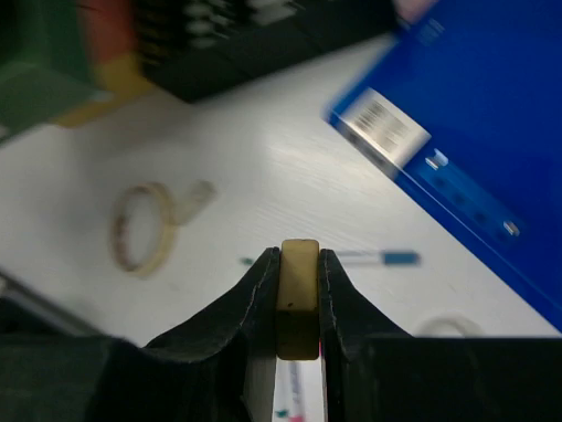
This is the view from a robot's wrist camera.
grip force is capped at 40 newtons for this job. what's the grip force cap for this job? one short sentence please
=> the grip force is capped at 40 newtons.
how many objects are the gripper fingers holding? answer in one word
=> one
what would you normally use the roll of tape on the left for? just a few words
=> sticking things together
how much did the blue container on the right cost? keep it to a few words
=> can't tell from the photo
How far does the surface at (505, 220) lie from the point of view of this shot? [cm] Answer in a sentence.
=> The surface at (505, 220) appears at a camera distance of 34.6 centimetres.
